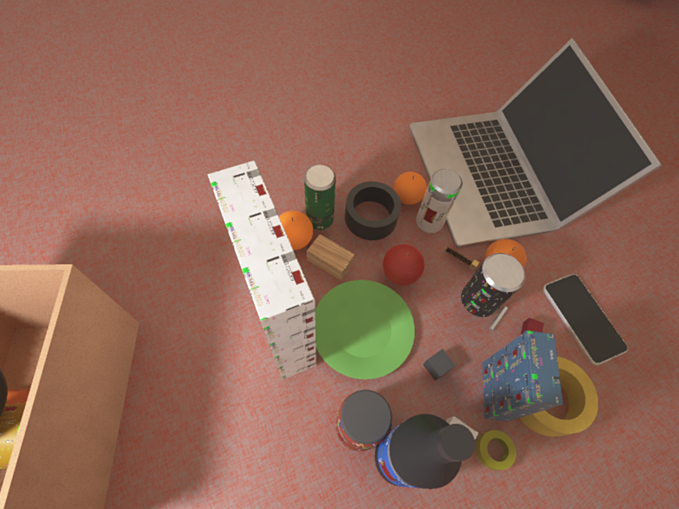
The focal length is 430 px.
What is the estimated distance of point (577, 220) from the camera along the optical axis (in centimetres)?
85.3

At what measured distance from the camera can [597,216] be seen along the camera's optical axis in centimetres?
85.9

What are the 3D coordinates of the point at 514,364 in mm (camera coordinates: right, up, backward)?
(237, -150, -583)

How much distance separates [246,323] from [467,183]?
0.509 m

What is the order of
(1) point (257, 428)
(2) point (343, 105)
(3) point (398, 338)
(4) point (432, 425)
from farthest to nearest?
(2) point (343, 105) → (3) point (398, 338) → (1) point (257, 428) → (4) point (432, 425)

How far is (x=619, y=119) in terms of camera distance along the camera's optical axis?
744mm

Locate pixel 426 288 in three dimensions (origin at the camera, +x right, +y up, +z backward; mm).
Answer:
(155, -60, -770)

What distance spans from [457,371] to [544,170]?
449 millimetres

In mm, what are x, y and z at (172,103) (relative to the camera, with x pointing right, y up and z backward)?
(-368, 332, -950)

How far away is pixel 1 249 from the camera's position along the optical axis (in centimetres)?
76.9

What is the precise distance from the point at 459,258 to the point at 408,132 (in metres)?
0.323

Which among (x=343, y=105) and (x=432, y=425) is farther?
(x=343, y=105)

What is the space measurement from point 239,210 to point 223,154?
45.1 cm

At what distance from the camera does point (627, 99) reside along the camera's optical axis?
1.021 m

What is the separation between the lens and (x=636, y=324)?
2.479 feet

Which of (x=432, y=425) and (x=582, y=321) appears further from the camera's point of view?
(x=582, y=321)

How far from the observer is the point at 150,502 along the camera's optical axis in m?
0.600

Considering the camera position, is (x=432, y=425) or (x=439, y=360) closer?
(x=432, y=425)

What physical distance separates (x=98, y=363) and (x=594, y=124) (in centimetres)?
89.9

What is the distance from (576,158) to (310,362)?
2.016ft

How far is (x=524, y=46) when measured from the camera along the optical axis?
109.4cm

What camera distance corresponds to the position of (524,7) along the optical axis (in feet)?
3.844

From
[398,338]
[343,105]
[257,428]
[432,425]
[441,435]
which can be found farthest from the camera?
[343,105]
